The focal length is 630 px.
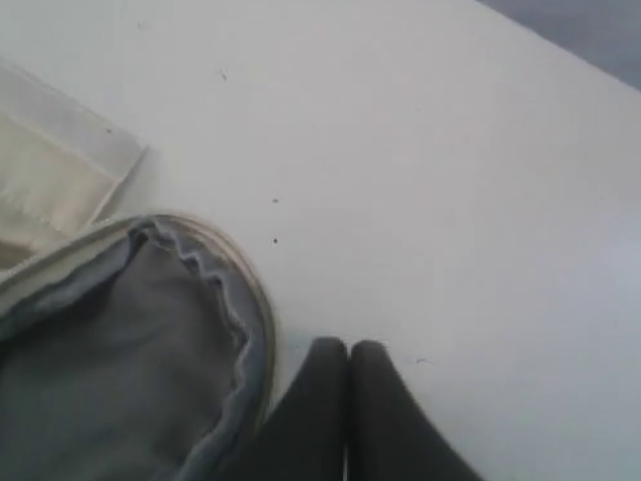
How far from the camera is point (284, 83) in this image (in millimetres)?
371

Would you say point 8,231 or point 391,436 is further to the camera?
point 8,231

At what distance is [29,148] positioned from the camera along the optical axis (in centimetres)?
31.9

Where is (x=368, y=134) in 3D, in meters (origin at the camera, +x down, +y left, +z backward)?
(-0.064, -0.029, -0.382)

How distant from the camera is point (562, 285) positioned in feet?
1.322

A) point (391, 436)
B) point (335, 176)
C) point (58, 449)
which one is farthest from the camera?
point (335, 176)

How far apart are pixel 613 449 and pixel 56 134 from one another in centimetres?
36.6

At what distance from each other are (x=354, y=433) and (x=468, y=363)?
292mm

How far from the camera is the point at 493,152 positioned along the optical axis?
407 millimetres

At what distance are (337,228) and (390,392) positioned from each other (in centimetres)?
27.0

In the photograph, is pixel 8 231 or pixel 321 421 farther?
pixel 8 231

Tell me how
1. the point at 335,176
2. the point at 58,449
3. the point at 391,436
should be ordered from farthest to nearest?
the point at 335,176 > the point at 58,449 > the point at 391,436

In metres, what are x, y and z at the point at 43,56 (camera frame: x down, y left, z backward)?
(-0.094, 0.141, -0.331)

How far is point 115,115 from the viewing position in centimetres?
33.7

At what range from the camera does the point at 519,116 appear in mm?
418

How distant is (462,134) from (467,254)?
0.078 meters

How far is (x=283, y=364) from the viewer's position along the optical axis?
34.1cm

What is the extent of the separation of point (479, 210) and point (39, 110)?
254 millimetres

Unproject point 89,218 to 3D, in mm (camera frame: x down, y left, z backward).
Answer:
(-11, 115, -324)

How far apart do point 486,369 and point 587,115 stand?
0.196 metres

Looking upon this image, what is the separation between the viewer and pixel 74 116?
12.99 inches

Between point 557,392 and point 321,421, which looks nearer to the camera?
point 321,421

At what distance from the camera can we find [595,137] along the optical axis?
0.435 metres
